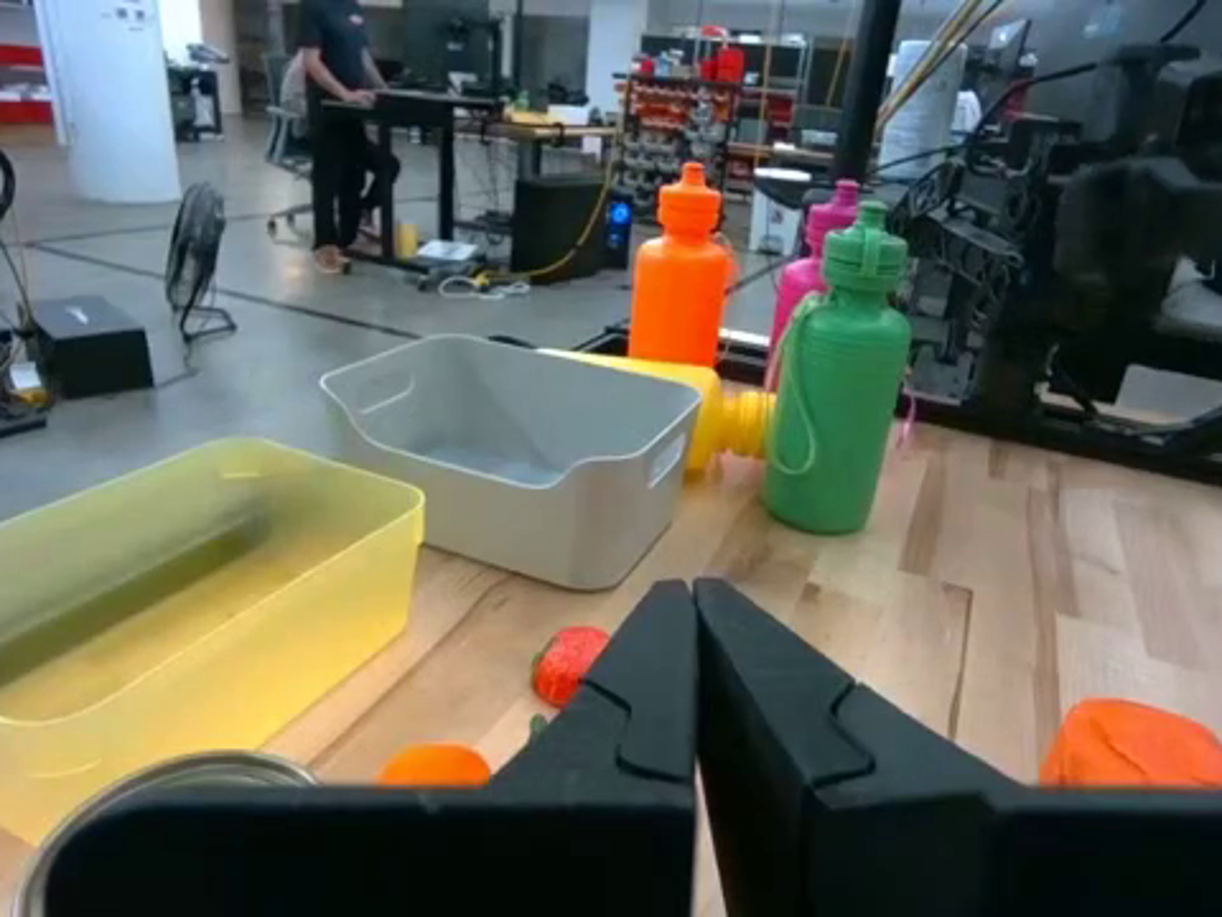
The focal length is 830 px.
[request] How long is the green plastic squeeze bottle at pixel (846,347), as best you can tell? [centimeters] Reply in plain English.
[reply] From one end to the other, the green plastic squeeze bottle at pixel (846,347) is roughly 19.4 centimeters.
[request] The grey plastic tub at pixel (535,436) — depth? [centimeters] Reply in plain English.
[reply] From where the picture was taken, the grey plastic tub at pixel (535,436) is about 55.6 centimeters away.
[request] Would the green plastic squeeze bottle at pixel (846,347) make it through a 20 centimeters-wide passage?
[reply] Yes
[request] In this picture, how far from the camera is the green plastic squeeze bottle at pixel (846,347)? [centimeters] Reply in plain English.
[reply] Relative to the camera, the green plastic squeeze bottle at pixel (846,347) sits at a depth of 46.6 centimeters.
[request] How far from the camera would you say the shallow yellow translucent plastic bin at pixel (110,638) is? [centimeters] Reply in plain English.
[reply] From where the picture was taken, the shallow yellow translucent plastic bin at pixel (110,638) is about 36.0 centimeters away.
